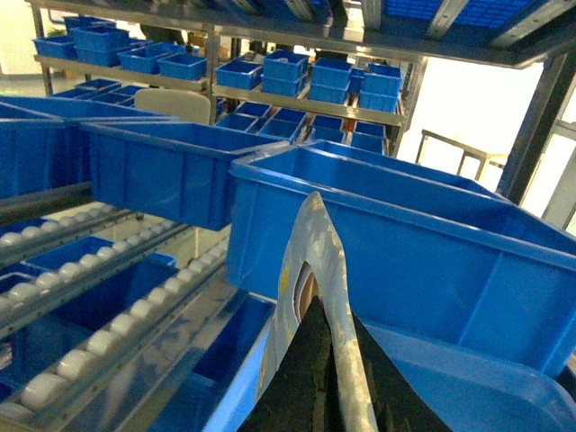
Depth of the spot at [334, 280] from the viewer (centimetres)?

9

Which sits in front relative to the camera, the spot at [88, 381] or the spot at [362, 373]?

spot at [362, 373]

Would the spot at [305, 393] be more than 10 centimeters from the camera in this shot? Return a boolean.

False

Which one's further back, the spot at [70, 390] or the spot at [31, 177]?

spot at [31, 177]

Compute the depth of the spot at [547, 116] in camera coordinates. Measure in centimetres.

76

